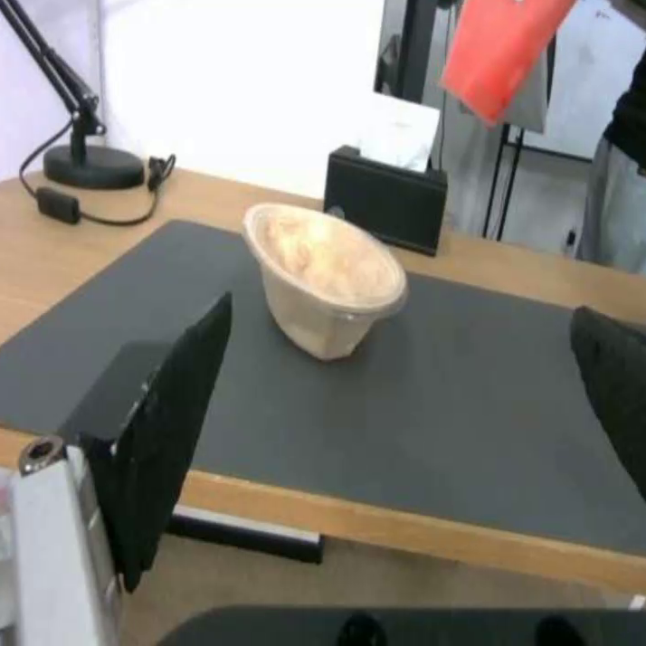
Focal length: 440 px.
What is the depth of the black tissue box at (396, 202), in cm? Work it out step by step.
True size ≈ 19.7 cm
Endpoints: (326, 183), (443, 215)
Apparent size = √((443 - 326)² + (215 - 183)²) = 121 px
Depth = focal length · true size / apparent size = 440 · 19.7 / 121 = 71.6 cm
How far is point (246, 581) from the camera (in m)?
1.148
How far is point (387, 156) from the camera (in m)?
0.777
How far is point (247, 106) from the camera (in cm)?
86.8
